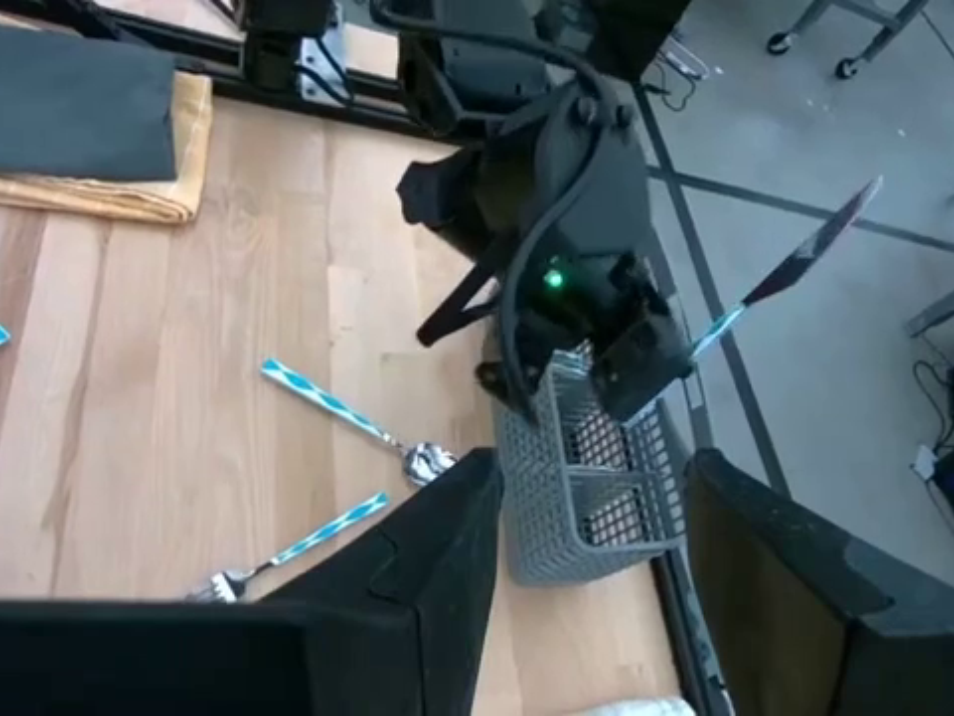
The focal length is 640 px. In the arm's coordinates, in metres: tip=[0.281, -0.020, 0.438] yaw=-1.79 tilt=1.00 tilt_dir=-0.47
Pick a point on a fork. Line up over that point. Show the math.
Fork: pixel (225, 585)
Going straight down, the gripper lands at: (319, 713)
Error right in the picture ≈ -0.082 m
Error up in the picture ≈ 0.079 m
Picture right, in the arm's axes = (cos(yaw), sin(yaw)) = (cos(-1.79), sin(-1.79)) = (-0.217, -0.976)
Picture up, in the arm's axes = (-sin(yaw), cos(yaw)) = (0.976, -0.217)
Move = error right × picture right + error up × picture up = -0.082 × (-0.217, -0.976) + 0.079 × (0.976, -0.217) = (0.095, 0.063) m
Goal = tip + move = (0.281, -0.020) + (0.095, 0.063) = (0.376, 0.043) m
Distance to move = √(0.095² + 0.063²) = 0.114 m
Already lined up (within 0.02 m)? 0.114 ≥ 0.02, so no
